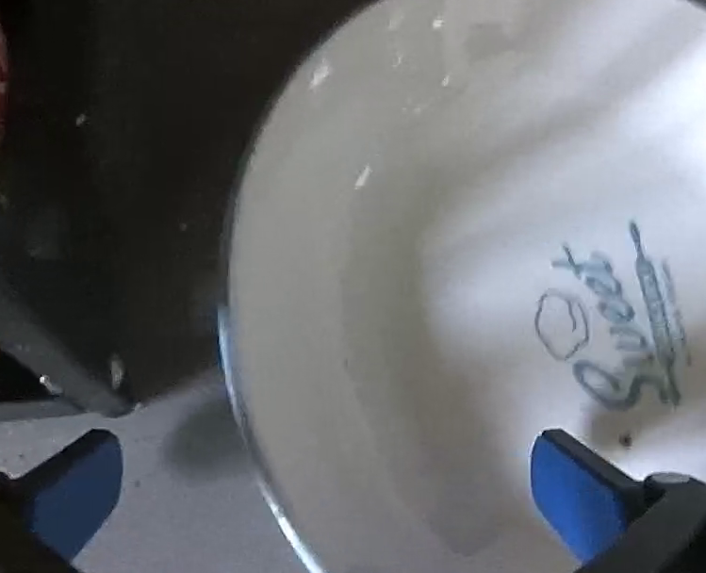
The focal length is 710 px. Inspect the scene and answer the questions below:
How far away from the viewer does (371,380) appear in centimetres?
16.6

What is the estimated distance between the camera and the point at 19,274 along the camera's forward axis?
89 mm

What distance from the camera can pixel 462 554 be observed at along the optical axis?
156mm

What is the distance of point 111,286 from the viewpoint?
172 mm

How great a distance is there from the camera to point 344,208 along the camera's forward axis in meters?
0.165

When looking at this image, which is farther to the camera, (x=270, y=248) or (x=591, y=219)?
(x=591, y=219)

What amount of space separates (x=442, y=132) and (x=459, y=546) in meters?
0.106

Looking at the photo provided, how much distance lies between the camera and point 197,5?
20.9 cm

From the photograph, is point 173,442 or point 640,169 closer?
point 173,442

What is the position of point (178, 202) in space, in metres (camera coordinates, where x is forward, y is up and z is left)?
(0.185, 0.023, 0.047)

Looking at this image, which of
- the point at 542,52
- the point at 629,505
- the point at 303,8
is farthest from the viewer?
the point at 303,8

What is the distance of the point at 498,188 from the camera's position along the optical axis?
193 millimetres

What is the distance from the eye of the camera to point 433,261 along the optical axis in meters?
0.181

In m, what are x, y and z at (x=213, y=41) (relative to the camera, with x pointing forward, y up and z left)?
(0.204, 0.075, 0.043)

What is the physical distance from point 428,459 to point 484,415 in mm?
19

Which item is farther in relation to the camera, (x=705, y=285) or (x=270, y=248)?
(x=705, y=285)

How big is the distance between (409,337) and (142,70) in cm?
11.2

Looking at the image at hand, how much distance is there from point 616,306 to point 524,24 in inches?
3.29

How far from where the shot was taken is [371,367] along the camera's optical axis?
16.7cm

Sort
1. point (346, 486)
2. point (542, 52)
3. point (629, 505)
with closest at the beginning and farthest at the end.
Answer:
point (629, 505)
point (346, 486)
point (542, 52)

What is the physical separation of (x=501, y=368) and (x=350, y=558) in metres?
0.069

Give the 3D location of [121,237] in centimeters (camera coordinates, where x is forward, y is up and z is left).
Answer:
(17.9, 1.3, 6.1)

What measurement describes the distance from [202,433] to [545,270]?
100 mm
